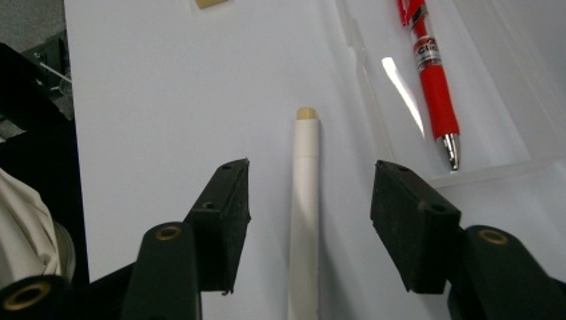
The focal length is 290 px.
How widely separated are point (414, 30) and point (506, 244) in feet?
0.442

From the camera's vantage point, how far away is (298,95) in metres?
0.166

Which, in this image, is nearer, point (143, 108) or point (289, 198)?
point (289, 198)

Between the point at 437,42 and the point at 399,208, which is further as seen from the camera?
the point at 437,42

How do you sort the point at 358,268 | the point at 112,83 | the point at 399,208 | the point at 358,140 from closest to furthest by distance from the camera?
the point at 399,208, the point at 358,268, the point at 358,140, the point at 112,83

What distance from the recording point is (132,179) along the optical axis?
16.4 centimetres

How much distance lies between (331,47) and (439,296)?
0.140 meters

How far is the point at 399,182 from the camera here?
3.14 inches

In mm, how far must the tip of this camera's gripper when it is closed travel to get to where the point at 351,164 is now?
43

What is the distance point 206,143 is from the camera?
16.5 centimetres

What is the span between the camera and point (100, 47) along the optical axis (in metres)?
0.208

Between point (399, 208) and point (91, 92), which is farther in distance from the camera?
point (91, 92)

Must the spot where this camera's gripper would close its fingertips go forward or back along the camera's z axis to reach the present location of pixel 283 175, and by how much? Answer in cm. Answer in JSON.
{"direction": "forward", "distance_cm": 3.8}

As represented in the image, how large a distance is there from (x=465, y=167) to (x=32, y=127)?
0.596m

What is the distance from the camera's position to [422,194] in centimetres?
7.3

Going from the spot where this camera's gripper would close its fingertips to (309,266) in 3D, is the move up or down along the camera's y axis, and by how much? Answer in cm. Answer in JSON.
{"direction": "down", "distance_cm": 3.7}

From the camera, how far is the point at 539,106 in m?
0.141

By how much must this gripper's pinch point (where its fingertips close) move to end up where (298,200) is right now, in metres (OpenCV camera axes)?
(-0.001, 0.010, 0.022)

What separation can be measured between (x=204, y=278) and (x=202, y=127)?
11.3cm

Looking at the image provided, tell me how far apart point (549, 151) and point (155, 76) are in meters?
0.220

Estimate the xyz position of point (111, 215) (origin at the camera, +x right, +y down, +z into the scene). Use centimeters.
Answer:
(-9.4, 3.0, 15.8)

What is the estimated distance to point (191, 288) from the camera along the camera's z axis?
52mm

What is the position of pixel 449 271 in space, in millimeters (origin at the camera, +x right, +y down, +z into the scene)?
(39, 26, 67)

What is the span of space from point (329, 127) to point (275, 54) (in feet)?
0.201

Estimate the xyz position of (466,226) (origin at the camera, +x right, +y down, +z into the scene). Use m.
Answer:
(0.082, 0.029, 0.127)

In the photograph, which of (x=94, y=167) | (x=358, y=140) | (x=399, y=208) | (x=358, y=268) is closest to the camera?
(x=399, y=208)

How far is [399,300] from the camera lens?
0.399 feet
